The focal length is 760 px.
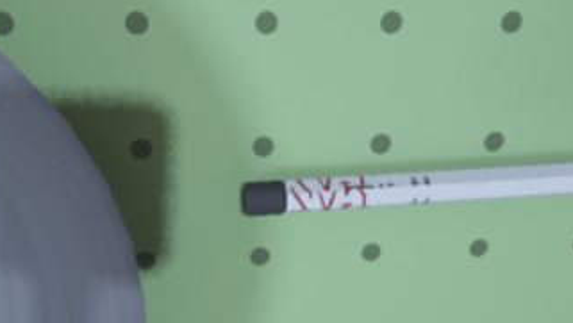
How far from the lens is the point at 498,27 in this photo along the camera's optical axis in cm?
19.7

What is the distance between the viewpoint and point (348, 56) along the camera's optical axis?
0.631 feet

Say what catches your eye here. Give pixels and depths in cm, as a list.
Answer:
- pencil (425,188): 19.8 cm

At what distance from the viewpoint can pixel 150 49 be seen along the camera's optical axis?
0.183 m

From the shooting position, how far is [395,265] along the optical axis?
21.3 cm

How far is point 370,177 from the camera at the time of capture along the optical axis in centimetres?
19.8

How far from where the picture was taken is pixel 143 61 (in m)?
0.183

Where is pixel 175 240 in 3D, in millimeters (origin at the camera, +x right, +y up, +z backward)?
(-29, -21, -199)

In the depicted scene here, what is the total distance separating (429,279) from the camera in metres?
0.216

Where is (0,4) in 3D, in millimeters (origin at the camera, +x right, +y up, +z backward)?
(-66, 36, -174)

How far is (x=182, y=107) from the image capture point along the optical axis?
0.619ft
